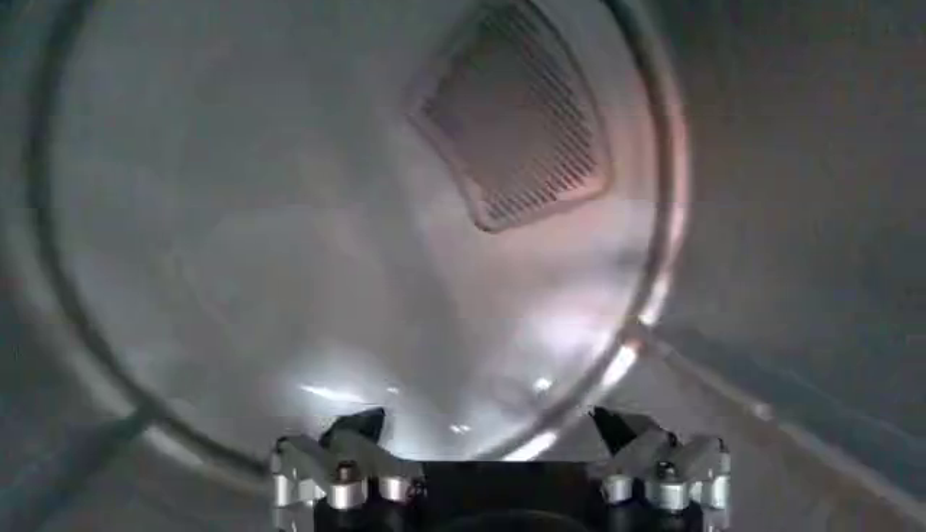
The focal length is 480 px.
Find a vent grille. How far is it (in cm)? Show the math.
Pixel: (514, 123)
Edge pixels: (461, 37), (567, 207)
Size in pixels = sqrt((567 - 461)^2 + (207 - 37)^2) = 200 px
Real size ≈ 20.1 cm
Depth = focal length * real size / size in pixels = 480 * 20.1 / 200 = 48.2 cm
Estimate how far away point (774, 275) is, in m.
0.424
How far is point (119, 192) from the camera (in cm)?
43.4
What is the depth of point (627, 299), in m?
0.533
